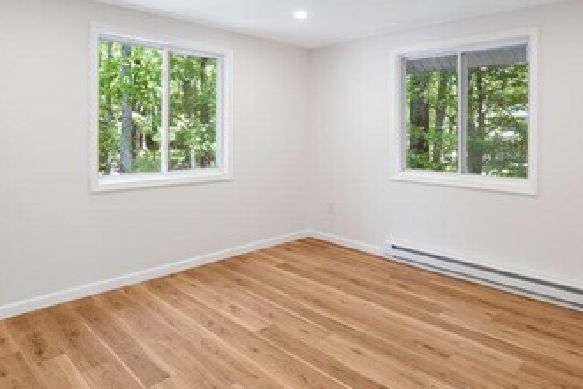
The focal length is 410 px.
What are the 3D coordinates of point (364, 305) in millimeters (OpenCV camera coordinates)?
(566, 798, 3313)

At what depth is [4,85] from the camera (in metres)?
2.88

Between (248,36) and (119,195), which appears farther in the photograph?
(248,36)

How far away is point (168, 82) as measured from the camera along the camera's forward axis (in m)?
3.85

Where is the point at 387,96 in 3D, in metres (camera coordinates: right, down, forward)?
(1.02, -1.07, 4.21)

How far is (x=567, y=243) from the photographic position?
3218 millimetres

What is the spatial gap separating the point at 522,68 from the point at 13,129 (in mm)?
4062

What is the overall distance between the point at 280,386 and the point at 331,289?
136cm

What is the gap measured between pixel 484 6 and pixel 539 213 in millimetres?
1743

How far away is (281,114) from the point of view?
4.74m

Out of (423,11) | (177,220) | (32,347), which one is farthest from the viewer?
(177,220)

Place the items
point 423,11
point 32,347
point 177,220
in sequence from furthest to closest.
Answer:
point 177,220
point 423,11
point 32,347

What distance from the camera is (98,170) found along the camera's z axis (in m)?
3.44

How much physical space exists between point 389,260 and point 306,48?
8.71 feet

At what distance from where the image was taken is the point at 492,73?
3561 mm

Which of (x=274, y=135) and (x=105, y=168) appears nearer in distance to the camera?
(x=105, y=168)

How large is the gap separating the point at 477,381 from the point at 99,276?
9.37 ft

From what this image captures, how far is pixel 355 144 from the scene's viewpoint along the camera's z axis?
458 cm

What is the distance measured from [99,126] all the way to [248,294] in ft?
6.17

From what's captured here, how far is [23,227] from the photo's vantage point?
3118mm

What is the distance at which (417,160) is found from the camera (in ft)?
13.9

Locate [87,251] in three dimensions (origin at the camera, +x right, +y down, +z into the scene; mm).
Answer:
(-1641, 417, 3466)
